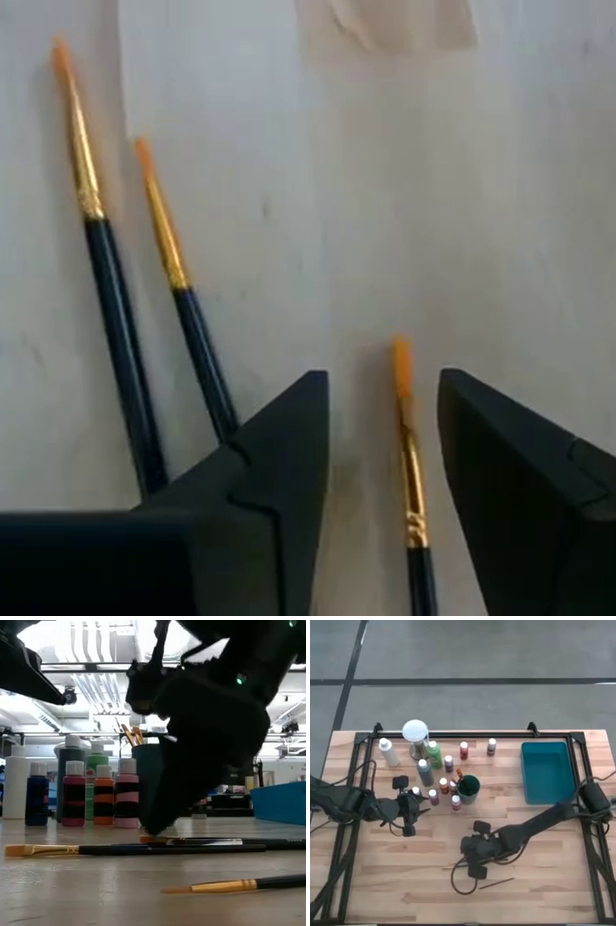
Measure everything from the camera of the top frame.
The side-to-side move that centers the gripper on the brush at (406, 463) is 3 millimeters to the right.
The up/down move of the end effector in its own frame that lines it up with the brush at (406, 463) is 16 millimeters down.
